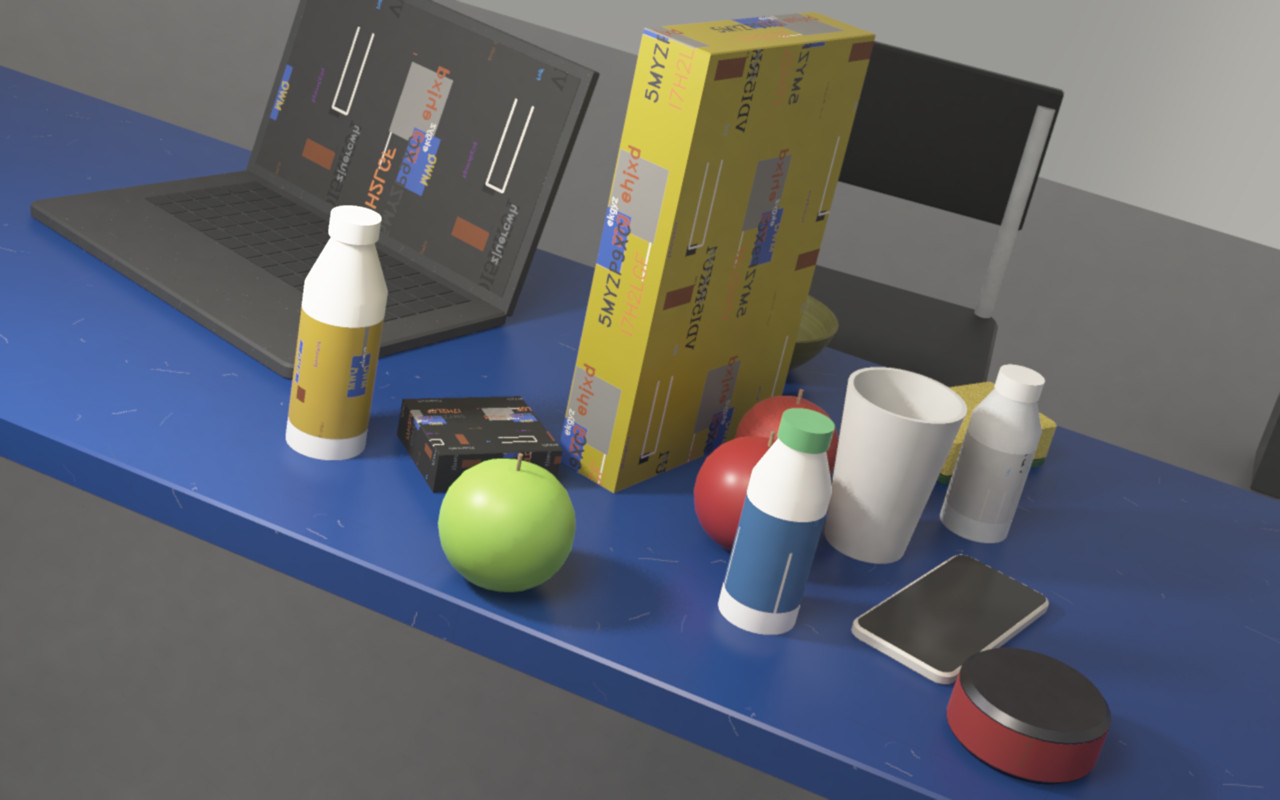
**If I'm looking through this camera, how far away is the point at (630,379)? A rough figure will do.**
1089mm

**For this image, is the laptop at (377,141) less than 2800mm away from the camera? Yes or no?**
Yes

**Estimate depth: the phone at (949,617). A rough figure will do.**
1047mm

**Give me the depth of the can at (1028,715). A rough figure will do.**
918mm

